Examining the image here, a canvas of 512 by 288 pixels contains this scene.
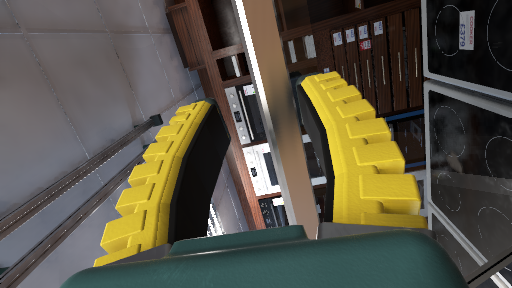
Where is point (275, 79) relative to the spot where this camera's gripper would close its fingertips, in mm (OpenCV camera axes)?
(7, -17, -8)

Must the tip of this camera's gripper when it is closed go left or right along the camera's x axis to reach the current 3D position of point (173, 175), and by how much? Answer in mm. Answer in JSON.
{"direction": "left", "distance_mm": 32}

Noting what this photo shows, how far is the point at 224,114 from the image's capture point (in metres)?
2.700

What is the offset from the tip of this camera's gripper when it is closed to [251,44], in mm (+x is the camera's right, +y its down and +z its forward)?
(-5, -31, -16)

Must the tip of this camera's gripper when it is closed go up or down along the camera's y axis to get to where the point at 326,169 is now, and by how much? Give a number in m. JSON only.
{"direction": "down", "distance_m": 0.022}

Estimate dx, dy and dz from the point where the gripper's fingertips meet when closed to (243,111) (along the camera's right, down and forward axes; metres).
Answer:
(-0.126, -0.306, 2.512)

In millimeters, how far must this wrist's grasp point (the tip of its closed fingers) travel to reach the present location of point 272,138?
13

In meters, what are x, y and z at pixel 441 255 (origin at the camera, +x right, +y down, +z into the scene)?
(0.029, 0.018, 0.043)

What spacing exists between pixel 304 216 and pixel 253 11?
114 mm

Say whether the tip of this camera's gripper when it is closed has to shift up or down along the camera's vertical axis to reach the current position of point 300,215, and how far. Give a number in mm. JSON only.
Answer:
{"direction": "down", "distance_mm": 57}

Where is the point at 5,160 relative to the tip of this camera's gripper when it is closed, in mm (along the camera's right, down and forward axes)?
(-856, 71, 776)

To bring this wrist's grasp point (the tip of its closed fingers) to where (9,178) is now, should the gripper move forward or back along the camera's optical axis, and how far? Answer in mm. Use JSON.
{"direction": "forward", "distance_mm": 777}

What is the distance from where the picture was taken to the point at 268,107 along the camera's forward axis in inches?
5.27

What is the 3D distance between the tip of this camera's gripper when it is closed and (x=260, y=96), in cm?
1.1

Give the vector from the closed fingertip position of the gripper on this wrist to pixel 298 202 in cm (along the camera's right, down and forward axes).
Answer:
(2.2, 4.9, 1.6)

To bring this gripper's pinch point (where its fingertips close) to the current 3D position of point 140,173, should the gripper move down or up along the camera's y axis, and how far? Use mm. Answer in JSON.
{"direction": "down", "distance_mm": 26}

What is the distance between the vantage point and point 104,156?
4.083 feet

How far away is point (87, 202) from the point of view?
3.622 ft

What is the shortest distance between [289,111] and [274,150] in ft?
0.072
